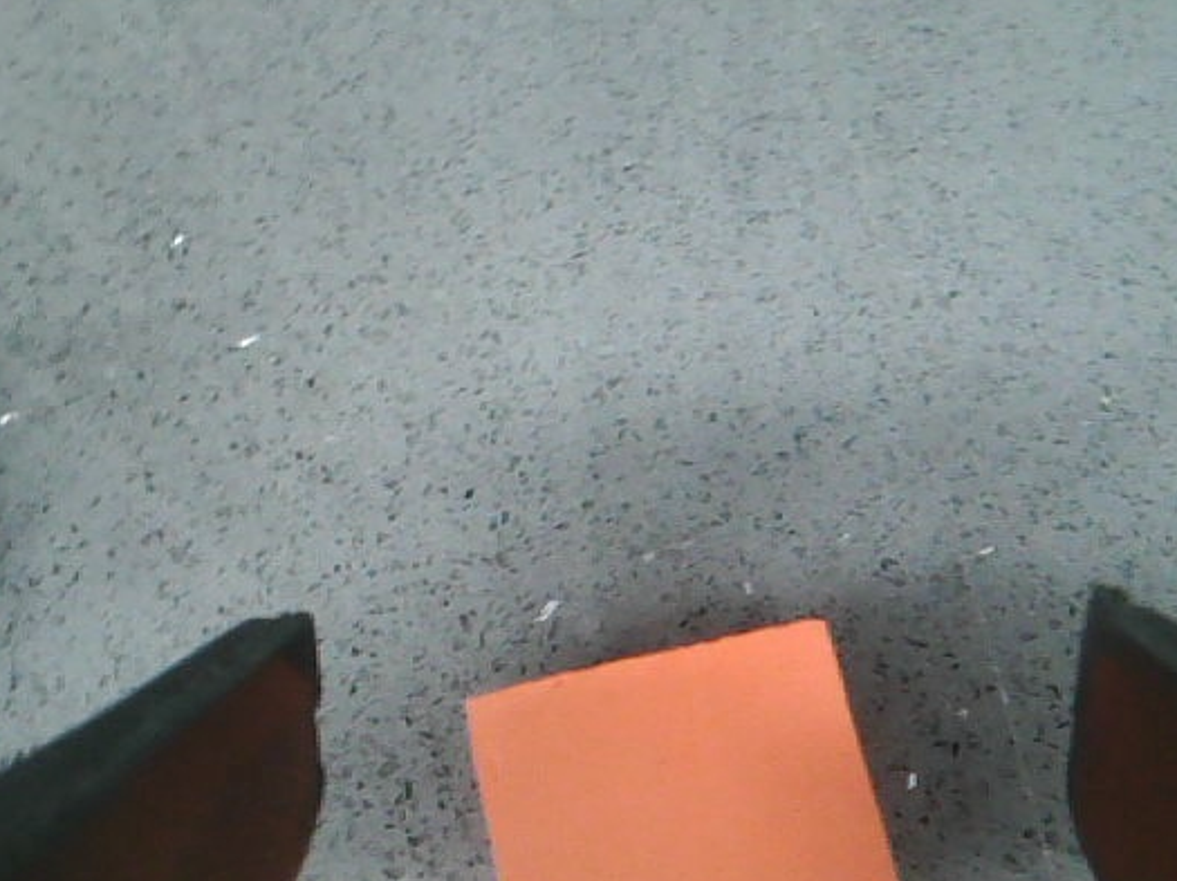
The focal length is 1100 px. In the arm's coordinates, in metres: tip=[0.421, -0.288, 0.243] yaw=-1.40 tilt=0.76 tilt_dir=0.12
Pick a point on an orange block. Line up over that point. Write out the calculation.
Orange block: pixel (696, 857)
Where the gripper would land: (658, 793)
Offset right in the image ≈ 0.007 m
Offset up in the image ≈ -0.009 m
Image right, in the arm's axes = (cos(yaw), sin(yaw)) = (cos(-1.40), sin(-1.40)) = (0.170, -0.985)
Image up, in the arm's axes = (-sin(yaw), cos(yaw)) = (0.985, 0.170)
Move = offset right × image right + offset up × image up = 0.007 × (0.170, -0.985) + (-0.009) × (0.985, 0.170) = (-0.008, -0.008) m
Target = tip + move = (0.421, -0.288) + (-0.008, -0.008) = (0.413, -0.296) m
Length of the move = √((-0.008)² + (-0.008)²) = 0.011 m
Lined up before the move (within 0.02 m)? 0.011 < 0.02, so yes
